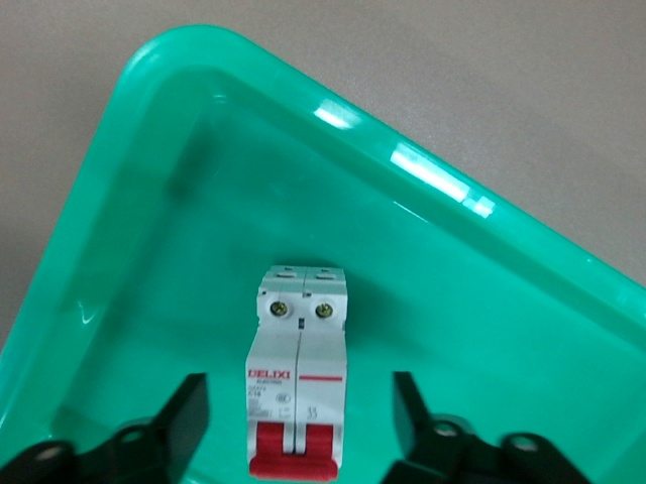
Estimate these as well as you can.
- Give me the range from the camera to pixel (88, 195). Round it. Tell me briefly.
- It's about 6 inches away.
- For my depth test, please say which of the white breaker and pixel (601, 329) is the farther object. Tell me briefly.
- Pixel (601, 329), by depth.
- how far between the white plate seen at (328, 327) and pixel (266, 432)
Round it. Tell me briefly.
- This photo doesn't show any white plate.
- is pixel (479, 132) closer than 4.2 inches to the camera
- nope
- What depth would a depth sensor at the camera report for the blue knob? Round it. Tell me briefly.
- I don't see a blue knob.
